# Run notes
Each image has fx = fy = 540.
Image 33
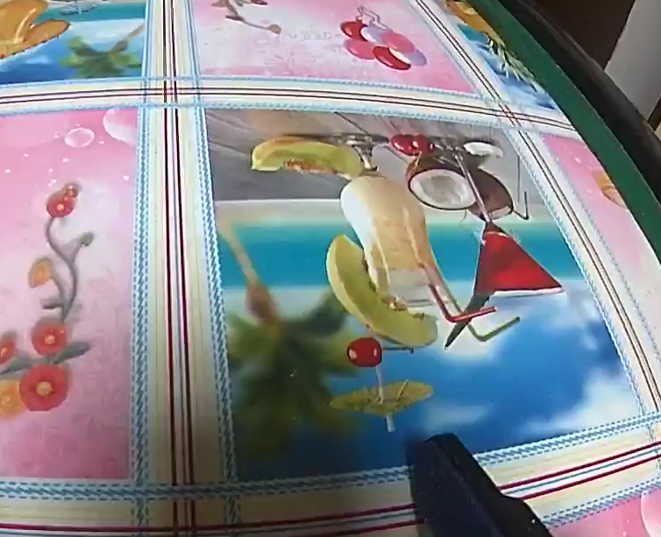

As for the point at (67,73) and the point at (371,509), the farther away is the point at (67,73).
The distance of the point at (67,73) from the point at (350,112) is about 4.3 in.
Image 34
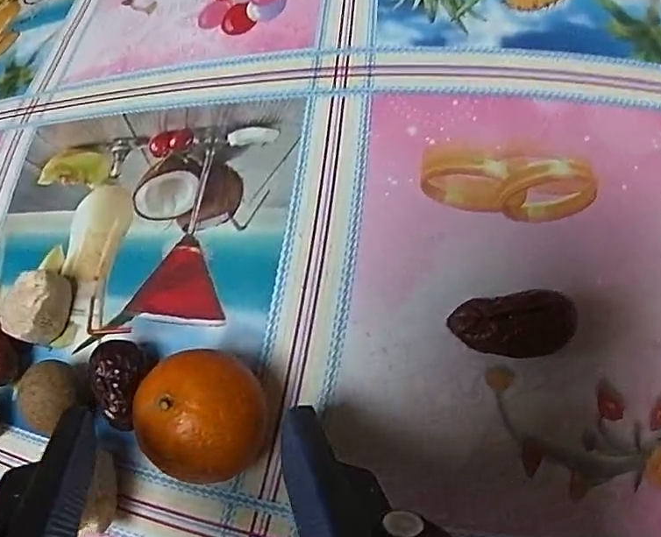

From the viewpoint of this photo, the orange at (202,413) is 4.4 in away.
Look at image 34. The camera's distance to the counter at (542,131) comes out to 6.1 in.
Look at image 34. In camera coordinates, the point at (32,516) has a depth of 2.7 in.
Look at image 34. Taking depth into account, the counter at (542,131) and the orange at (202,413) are 5.0 in apart.
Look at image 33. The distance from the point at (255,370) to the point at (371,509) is 1.6 in.
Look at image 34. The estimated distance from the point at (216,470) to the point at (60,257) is 4.1 in.
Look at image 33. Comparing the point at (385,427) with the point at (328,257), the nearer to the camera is the point at (385,427).
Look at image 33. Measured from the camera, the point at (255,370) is 4.9 in away.
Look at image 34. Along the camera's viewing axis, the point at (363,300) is 5.7 in out.
